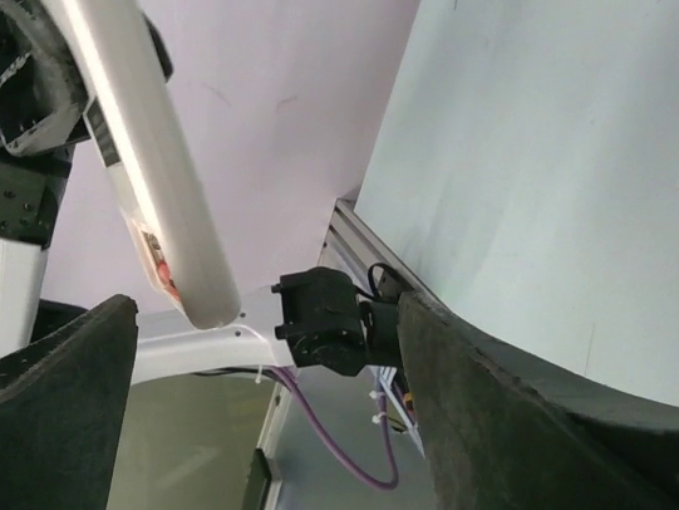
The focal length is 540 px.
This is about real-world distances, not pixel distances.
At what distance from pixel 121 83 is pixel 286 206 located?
68.2cm

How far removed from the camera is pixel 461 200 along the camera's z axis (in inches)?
21.23

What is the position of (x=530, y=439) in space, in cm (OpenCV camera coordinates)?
(2.6, 2.6, 8.0)

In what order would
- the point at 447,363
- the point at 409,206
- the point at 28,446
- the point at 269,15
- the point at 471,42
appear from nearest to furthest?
the point at 28,446 → the point at 447,363 → the point at 471,42 → the point at 409,206 → the point at 269,15

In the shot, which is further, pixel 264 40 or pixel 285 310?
pixel 264 40

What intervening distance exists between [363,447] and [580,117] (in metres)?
0.43

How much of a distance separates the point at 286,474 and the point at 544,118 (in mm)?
654

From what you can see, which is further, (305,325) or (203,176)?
(203,176)

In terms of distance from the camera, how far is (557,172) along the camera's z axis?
43.1 cm

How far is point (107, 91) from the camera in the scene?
0.393 feet

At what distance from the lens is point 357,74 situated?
744mm

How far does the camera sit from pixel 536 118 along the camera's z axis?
0.46 metres

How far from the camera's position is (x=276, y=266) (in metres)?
0.84

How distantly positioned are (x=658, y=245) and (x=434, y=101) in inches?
12.42

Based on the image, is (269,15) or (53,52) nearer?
(53,52)

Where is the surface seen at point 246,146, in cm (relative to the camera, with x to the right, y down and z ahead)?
(-13.1, -15.1, 74.0)

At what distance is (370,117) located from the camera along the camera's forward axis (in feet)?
2.55

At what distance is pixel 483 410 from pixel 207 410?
87.08 inches

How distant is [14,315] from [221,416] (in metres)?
1.93

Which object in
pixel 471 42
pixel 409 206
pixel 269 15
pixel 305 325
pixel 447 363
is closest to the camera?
pixel 447 363

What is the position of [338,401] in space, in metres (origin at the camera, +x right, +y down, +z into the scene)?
(-0.004, 0.194, 0.726)

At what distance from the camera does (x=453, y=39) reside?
23.20 inches

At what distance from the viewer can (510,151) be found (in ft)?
1.59
